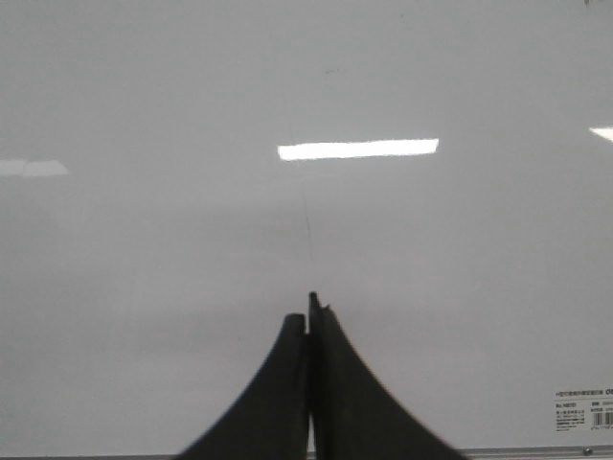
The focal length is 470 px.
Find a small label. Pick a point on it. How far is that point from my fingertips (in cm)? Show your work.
Where the fingertips would meet: at (315, 348), depth ≈ 11.7 cm
Small label: at (582, 407), depth ≈ 29.9 cm
Forward = object depth − fingertip depth = 29.9 − 11.7 = 18.2 cm
Right of the fingertips ≈ 17.3 cm
Down from the fingertips ≈ 8.7 cm
Total distance = √(forward² + right² + down²) = √(18.2² + 17.3² + 8.7²) = 26.6 cm
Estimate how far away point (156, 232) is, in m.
0.306
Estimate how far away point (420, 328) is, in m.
0.299
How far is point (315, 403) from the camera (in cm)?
8.9
